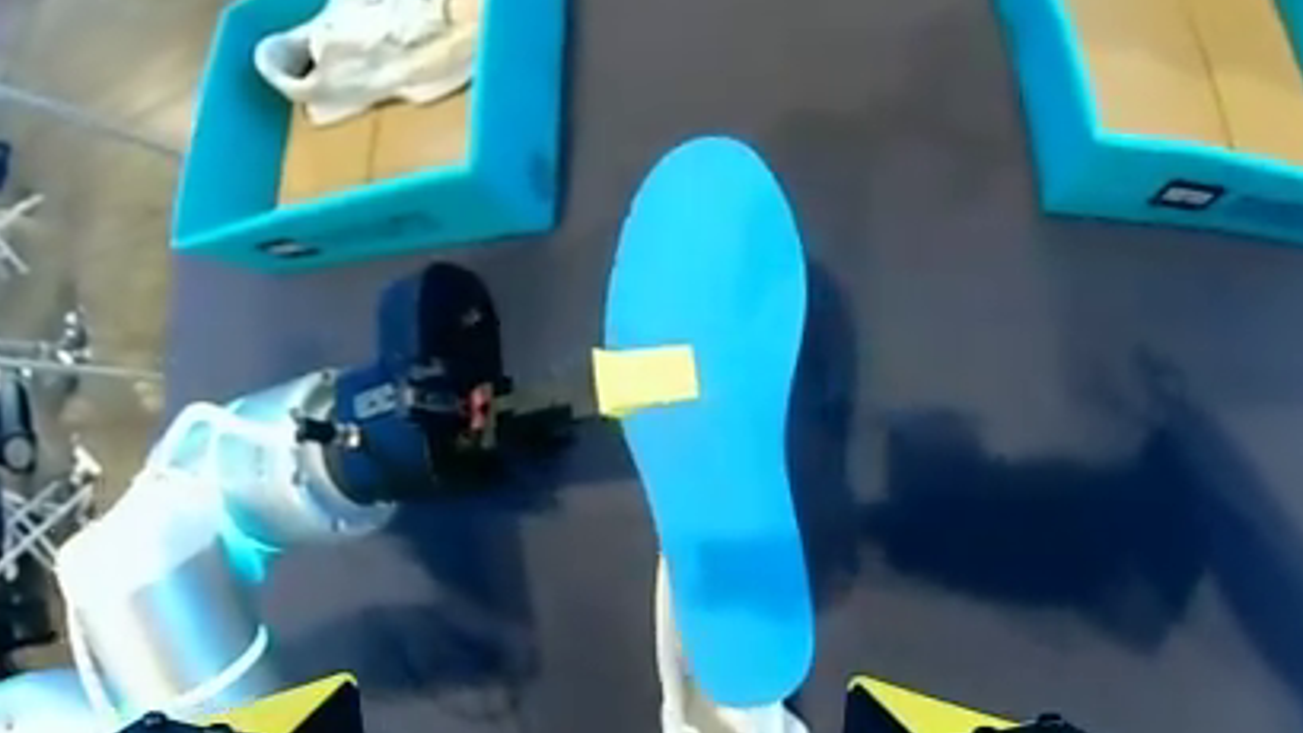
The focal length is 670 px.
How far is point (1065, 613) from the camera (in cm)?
41.4
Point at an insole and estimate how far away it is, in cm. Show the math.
Location: (705, 269)
Opposite edges: (624, 424), (786, 421)
Apparent size = √((786 - 624)² + (424 - 421)²) = 162 px
Actual size ≈ 6.7 cm
Distance from the camera = focal length · actual size / apparent size = 670 · 6.7 / 162 = 27.7 cm
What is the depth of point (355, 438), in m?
0.31
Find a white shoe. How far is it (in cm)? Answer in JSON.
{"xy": [387, 43], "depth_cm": 52.0}
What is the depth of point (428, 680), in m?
0.61
